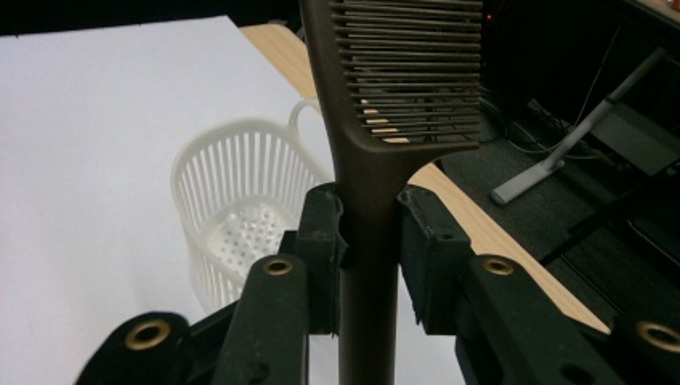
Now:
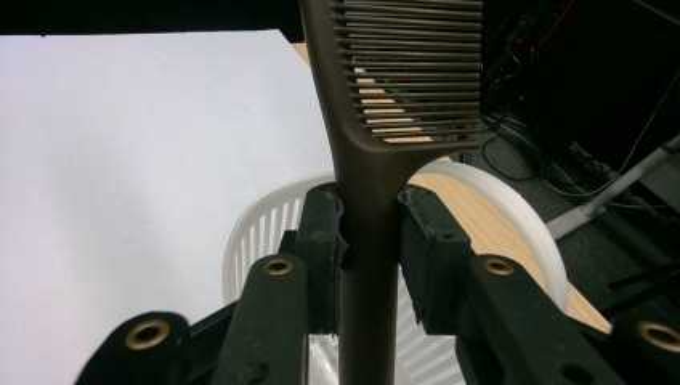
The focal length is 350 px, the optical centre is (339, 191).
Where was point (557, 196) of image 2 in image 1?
[520, 154]
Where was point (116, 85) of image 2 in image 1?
[87, 75]
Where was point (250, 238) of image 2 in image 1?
[196, 168]
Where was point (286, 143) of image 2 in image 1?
[236, 112]
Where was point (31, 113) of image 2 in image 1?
[18, 101]
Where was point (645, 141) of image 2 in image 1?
[595, 95]
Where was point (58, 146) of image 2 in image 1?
[45, 126]
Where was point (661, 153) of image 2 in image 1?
[606, 104]
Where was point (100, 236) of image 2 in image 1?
[89, 190]
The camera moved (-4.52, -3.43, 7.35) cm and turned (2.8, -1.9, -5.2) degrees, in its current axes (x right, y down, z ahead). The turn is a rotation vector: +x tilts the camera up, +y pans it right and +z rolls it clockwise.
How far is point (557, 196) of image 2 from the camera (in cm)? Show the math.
Same point in image 1: (520, 154)
Lens distortion: small
Corrected for the turn = (520, 154) rotated by (-2.8, 1.9, 5.2) degrees = (536, 188)
Shift in x = 536 - 557 = -21 px
Pixels from centre = 536 - 339 = 197 px
Depth = (focal length * move right - pixels from centre * move ahead) / shift = (350 * (-4.52) - 197 * 7.35) / (-21) = (-1582 - 1447.95) / (-21) = -3029.95 / (-21) = 144.3 cm
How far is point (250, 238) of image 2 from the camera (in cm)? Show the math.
Same point in image 1: (196, 168)
Lens distortion: small
Corrected for the turn = (196, 168) rotated by (-2.8, 1.9, 5.2) degrees = (212, 173)
Shift in y = 173 - 238 = -65 px
Pixels from centre = 173 - 191 = -18 px
Depth = (focal length * move down - pixels from centre * move ahead) / shift = (350 * (-3.43) - (-18) * 7.35) / (-65) = (-1200.5 - (-132.3)) / (-65) = -1068.2 / (-65) = 16.4 cm
